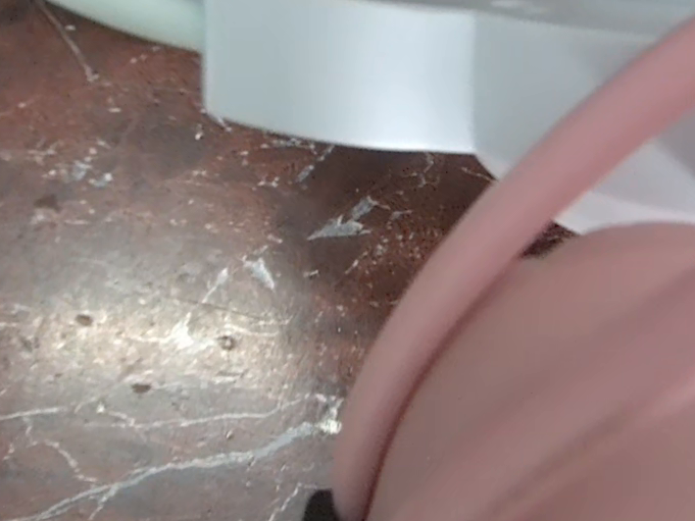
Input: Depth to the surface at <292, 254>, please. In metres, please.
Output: 0.159 metres
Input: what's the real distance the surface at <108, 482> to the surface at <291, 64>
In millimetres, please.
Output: 125 millimetres
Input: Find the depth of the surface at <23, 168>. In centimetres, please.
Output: 13.4 centimetres
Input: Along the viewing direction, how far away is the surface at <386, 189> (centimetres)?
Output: 15.8 centimetres
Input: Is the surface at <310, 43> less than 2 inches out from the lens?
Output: No
